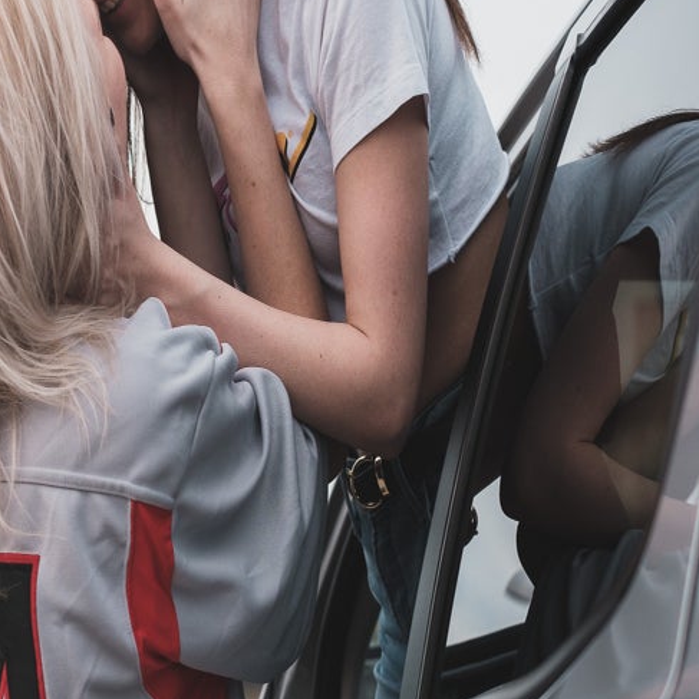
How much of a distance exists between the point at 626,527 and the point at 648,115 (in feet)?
1.49

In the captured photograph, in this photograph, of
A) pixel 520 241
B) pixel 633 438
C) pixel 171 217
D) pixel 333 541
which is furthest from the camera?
pixel 333 541

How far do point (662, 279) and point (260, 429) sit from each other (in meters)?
0.45

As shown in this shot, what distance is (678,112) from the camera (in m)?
1.34

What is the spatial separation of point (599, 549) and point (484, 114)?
28.6 inches

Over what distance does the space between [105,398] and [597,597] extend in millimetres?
501

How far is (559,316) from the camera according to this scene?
1.53m

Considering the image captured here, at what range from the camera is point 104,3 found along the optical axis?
6.41 ft

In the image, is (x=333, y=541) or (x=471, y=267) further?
(x=333, y=541)

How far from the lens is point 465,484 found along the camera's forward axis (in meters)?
1.67

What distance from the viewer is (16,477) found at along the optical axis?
144 cm

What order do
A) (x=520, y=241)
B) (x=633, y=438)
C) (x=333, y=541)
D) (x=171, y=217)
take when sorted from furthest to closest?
(x=333, y=541) → (x=171, y=217) → (x=520, y=241) → (x=633, y=438)

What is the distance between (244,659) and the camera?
1507mm

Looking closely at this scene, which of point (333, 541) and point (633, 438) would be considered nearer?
point (633, 438)

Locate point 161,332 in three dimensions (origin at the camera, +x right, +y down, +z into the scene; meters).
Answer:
(-0.17, -0.02, 1.50)

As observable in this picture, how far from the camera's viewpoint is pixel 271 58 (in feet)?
5.99

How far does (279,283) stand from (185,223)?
283 mm

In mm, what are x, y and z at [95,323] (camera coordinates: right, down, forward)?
(-236, -24, 1508)

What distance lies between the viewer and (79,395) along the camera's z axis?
1.43 metres

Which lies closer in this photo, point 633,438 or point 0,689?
point 633,438

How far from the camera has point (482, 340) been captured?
5.63ft

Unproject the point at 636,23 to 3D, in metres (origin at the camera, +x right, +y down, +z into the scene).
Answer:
(0.27, -0.31, 1.57)

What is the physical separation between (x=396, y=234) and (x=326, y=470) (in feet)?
0.81
